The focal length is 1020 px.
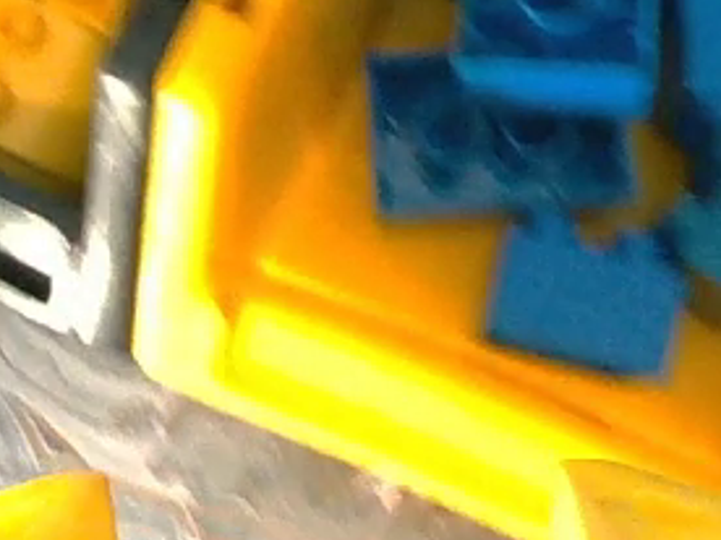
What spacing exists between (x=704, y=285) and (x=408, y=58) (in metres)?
0.067

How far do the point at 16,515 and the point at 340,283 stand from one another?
127mm

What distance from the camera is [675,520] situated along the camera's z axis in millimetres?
82

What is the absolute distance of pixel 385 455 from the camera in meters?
0.175

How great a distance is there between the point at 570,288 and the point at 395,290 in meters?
0.041

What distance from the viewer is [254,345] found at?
0.562 ft

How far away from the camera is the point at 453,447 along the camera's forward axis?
0.171 meters

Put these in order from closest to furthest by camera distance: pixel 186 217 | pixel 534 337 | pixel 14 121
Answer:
pixel 186 217 < pixel 534 337 < pixel 14 121

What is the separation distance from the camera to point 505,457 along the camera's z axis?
0.554ft

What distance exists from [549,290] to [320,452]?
6.3 centimetres

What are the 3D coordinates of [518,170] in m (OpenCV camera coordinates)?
(0.029, -0.019, 0.191)

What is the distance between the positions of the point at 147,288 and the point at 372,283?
0.185ft

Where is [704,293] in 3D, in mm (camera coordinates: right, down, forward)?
(61, 4, 187)

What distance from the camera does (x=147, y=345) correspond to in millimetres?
173

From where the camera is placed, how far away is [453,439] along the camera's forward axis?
0.170 meters

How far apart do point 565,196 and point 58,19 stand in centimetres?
10.7

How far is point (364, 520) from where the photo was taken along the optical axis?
0.211m

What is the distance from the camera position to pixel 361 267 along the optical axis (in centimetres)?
20.8

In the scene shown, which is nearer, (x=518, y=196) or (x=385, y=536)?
(x=518, y=196)

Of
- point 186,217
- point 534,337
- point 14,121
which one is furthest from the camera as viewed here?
point 14,121

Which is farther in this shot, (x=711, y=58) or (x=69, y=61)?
(x=69, y=61)

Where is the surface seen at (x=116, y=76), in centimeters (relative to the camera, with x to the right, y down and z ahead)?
(-3.4, -2.7, 14.1)

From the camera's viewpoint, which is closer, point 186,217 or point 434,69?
point 186,217
